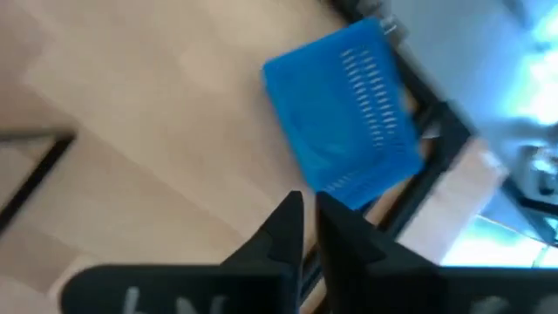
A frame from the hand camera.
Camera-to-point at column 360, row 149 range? Around 32.1 cm
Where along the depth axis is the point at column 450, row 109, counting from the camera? Around 33.8 cm
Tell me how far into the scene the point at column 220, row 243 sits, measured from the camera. Around 29.9 cm
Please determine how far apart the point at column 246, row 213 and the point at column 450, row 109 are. Around 27.1 cm
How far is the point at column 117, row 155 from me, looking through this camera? Around 26.0 cm
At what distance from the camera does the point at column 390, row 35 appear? Around 33.2 cm
